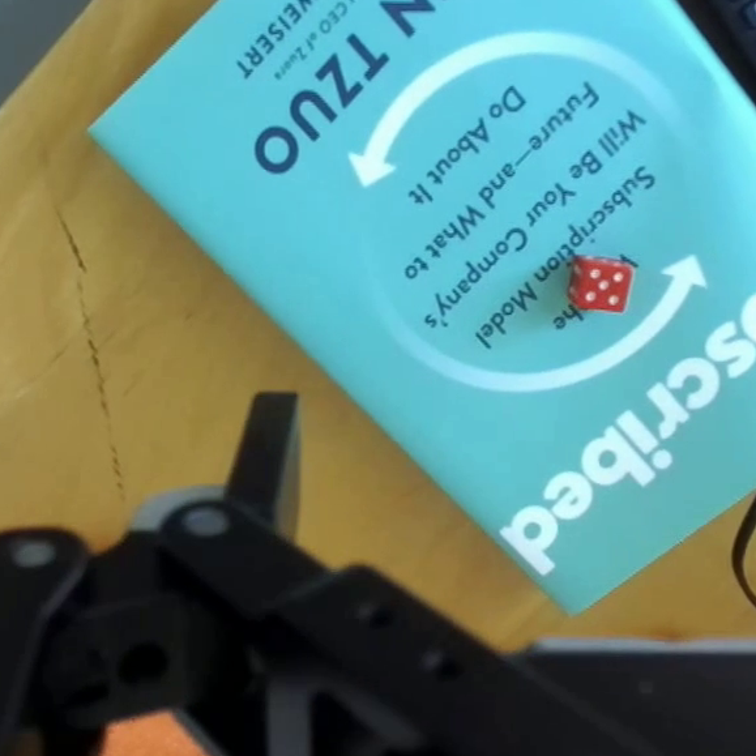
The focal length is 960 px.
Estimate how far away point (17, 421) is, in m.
0.340
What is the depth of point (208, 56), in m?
0.286
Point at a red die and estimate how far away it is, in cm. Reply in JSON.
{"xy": [598, 289], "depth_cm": 30.8}
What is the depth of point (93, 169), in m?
0.318
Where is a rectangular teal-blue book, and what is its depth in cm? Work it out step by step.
Position in the image: (441, 115)
Endpoints: (344, 390), (701, 38)
Span in the image = sqrt((701 - 344)**2 + (390 - 38)**2) = 501 px
True span ~ 15.8 cm
Distance from the camera = focal length * true span / span in the image = 960 * 15.8 / 501 = 30.3 cm
